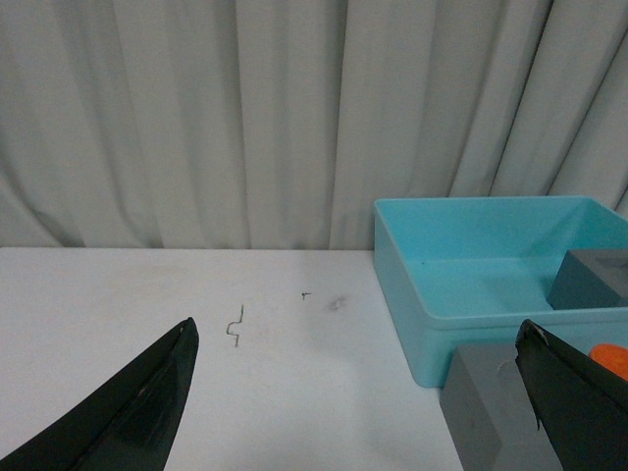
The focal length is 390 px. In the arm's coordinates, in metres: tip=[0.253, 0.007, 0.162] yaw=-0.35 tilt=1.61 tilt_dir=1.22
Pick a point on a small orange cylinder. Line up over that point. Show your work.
Small orange cylinder: pixel (610, 356)
Going straight down, the gripper lands: below the picture
Offset right in the picture ≈ 0.246 m
Offset up in the picture ≈ 0.163 m
Picture right, in the arm's axes = (cos(yaw), sin(yaw)) = (cos(-0.35), sin(-0.35)) = (0.939, -0.343)
Picture up, in the arm's axes = (-sin(yaw), cos(yaw)) = (0.343, 0.939)
Move = offset right × picture right + offset up × picture up = 0.246 × (0.939, -0.343) + 0.163 × (0.343, 0.939) = (0.287, 0.069) m
New position = tip + move = (0.253, 0.007) + (0.287, 0.069) = (0.540, 0.076) m
Distance to move = √(0.287² + 0.069²) = 0.295 m
Lined up before moving (within 0.02 m)? 0.295 ≥ 0.02, so no
